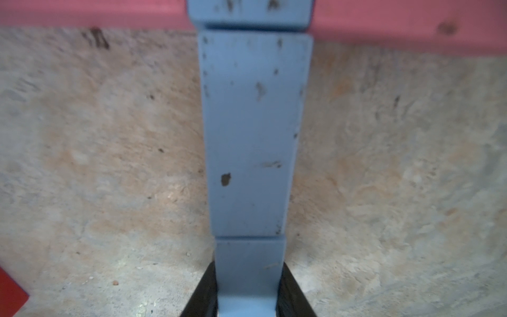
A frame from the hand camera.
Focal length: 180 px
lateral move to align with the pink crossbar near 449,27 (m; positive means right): +0.050
